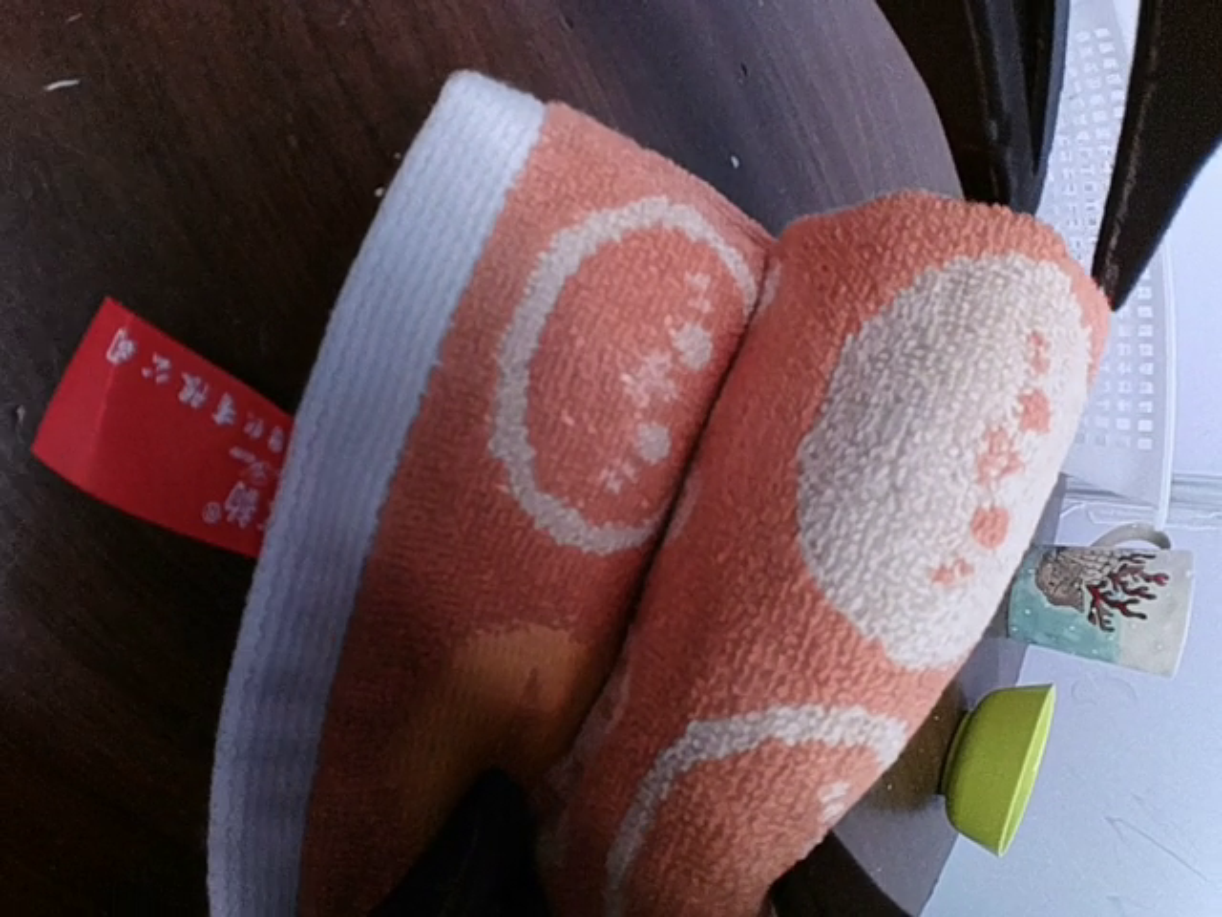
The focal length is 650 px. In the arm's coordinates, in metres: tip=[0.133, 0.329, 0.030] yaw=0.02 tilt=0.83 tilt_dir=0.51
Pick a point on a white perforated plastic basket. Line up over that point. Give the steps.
White perforated plastic basket: pixel (1127, 434)
Going straight down, the gripper lands at: (539, 749)
Offset right in the image ≈ 0.349 m
Offset up in the image ≈ 0.047 m
Image right, in the arm's axes = (cos(yaw), sin(yaw)) = (cos(0.02), sin(0.02)) = (1.000, 0.020)
Image up, in the arm's axes = (-sin(yaw), cos(yaw)) = (-0.020, 1.000)
Move = offset right * image right + offset up * image up = 0.349 * (1.000, 0.020) + 0.047 * (-0.020, 1.000) = (0.348, 0.054) m
Goal = tip + move = (0.133, 0.329) + (0.348, 0.054) = (0.481, 0.383) m
Distance to move = sqrt(0.348^2 + 0.054^2) = 0.352 m
Lined up already (within 0.02 m)? 0.352 >= 0.02, so no
